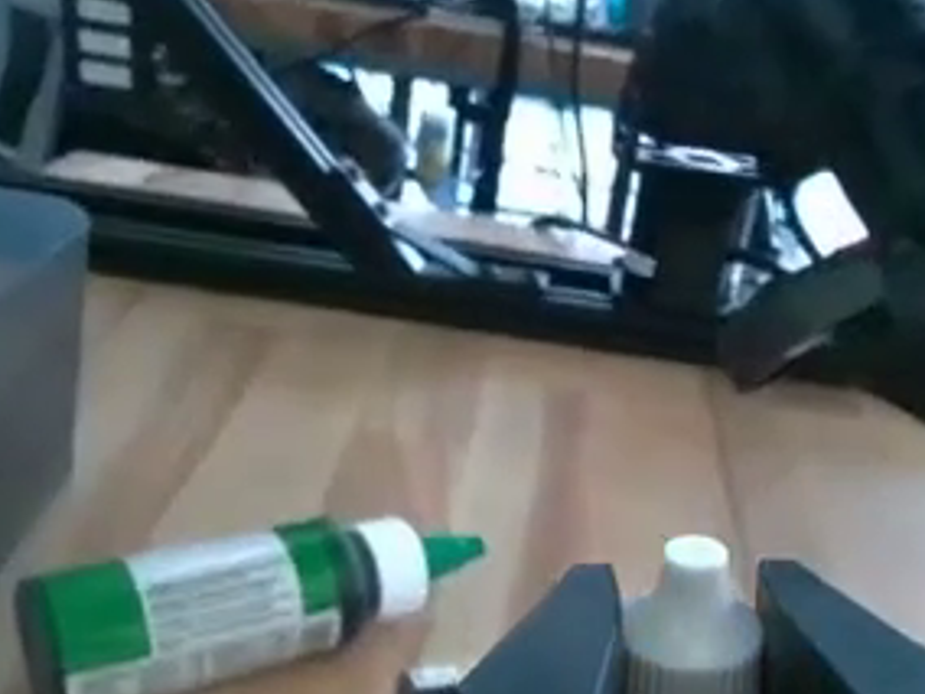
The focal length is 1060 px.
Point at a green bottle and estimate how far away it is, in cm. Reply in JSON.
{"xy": [144, 627], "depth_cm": 24.1}
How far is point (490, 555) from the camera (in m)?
0.337
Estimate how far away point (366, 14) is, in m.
1.372
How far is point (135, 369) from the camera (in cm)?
41.0
